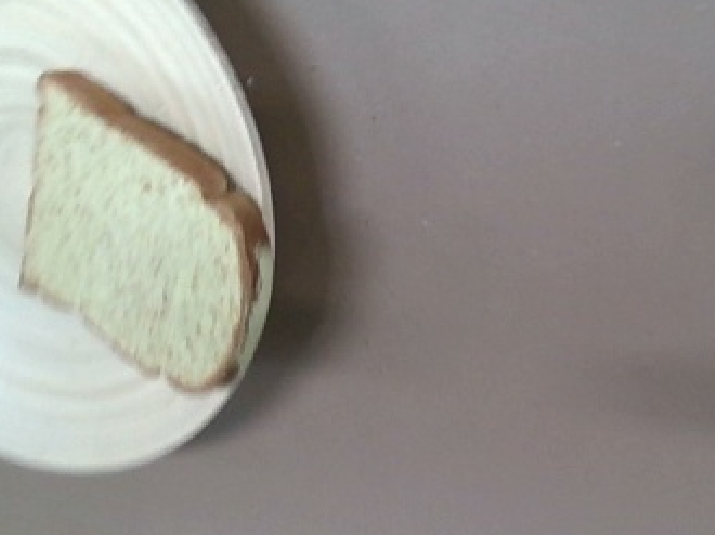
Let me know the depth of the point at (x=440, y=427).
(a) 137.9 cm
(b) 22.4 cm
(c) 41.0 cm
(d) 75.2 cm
c
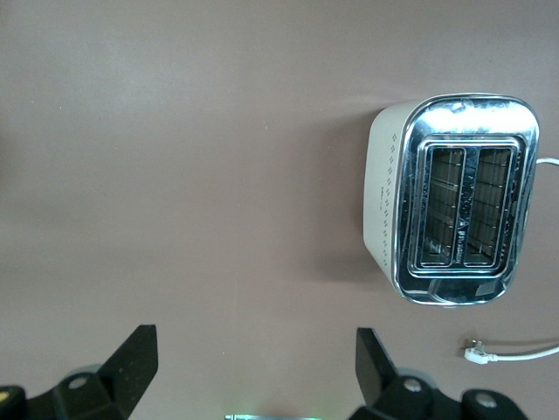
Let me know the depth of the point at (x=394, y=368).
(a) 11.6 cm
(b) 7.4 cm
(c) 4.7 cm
a
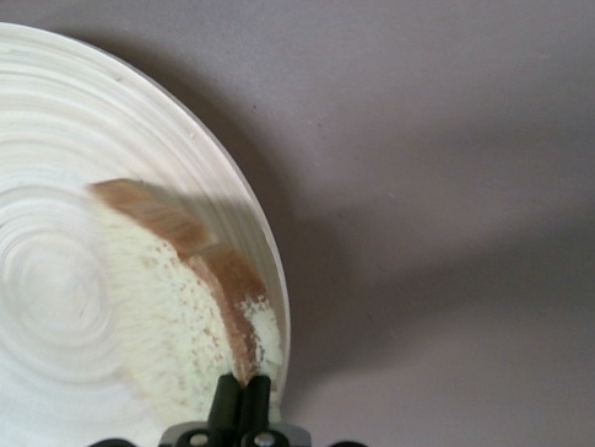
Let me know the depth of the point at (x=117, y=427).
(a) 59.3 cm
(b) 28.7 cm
b
